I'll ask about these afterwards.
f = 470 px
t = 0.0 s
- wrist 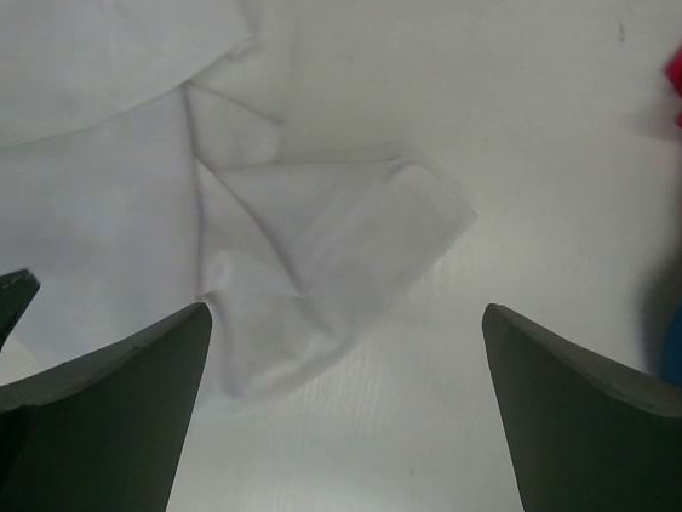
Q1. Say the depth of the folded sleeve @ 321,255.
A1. Roughly 32.2 cm from the viewpoint.

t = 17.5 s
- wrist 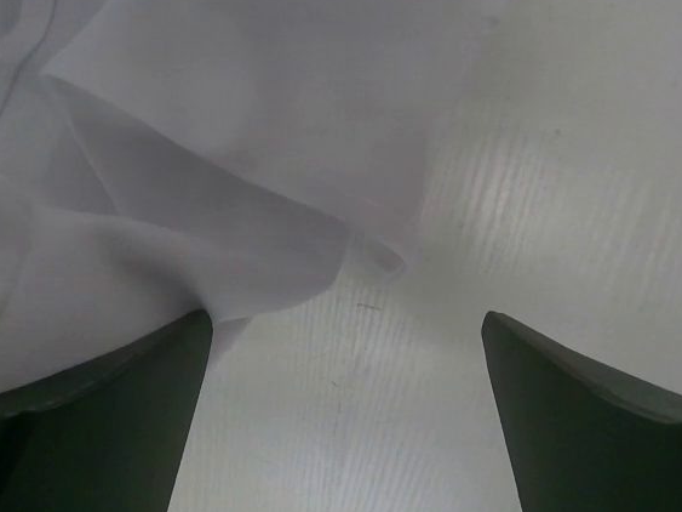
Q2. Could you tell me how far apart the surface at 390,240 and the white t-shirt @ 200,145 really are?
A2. I'd say 8.9 cm.

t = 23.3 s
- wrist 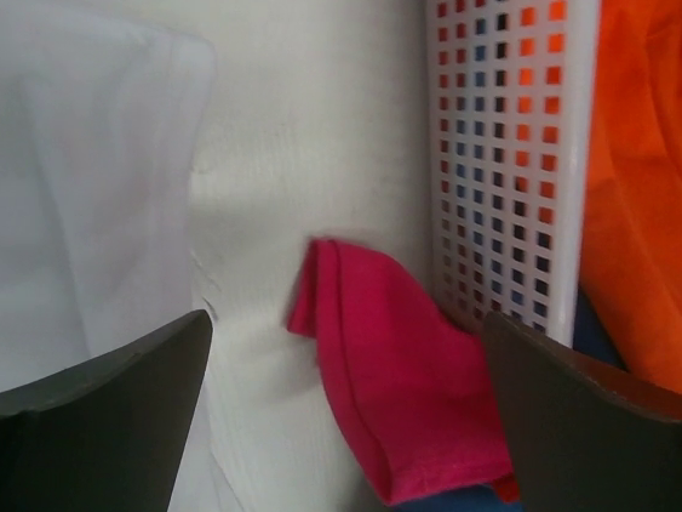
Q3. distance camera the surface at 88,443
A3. Approximately 8.2 cm.

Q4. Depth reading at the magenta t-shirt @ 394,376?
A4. 23.3 cm from the camera.

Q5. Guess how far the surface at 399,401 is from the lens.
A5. Close to 22.4 cm.

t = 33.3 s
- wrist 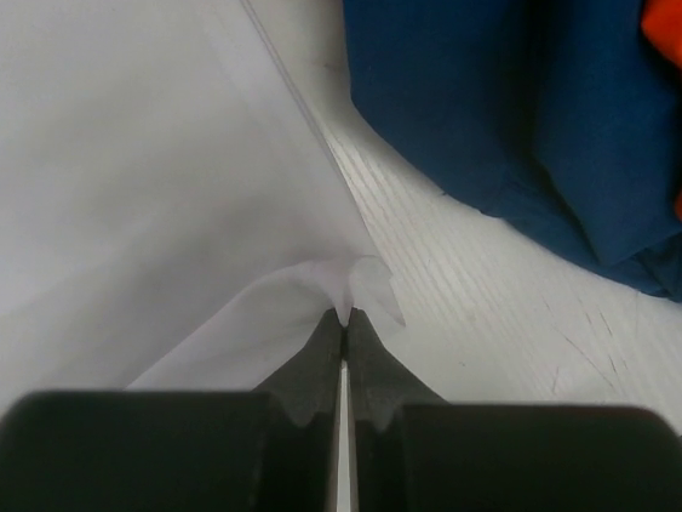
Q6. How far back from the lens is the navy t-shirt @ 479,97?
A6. It's 18.2 cm away.

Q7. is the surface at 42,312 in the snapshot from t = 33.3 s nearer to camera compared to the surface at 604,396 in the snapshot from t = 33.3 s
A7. Yes

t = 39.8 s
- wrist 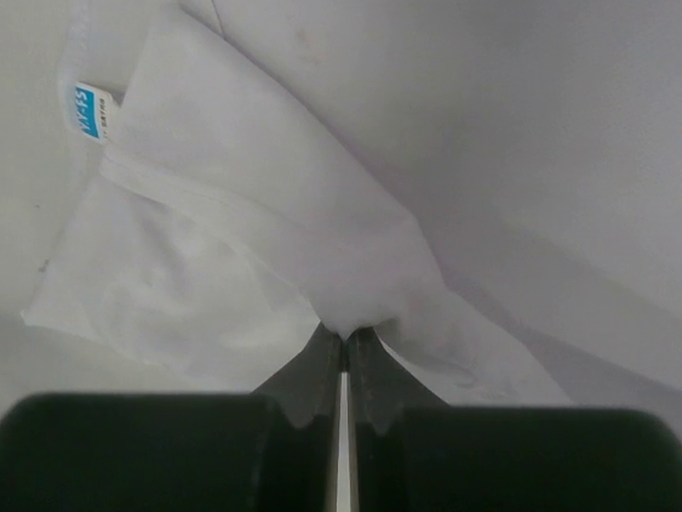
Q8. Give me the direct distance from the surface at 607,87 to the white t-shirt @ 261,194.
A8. roughly 12.0 cm

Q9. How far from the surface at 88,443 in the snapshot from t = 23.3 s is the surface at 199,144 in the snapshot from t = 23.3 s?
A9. Around 14.4 cm.

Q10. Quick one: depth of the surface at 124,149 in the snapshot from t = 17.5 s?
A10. About 18.4 cm.

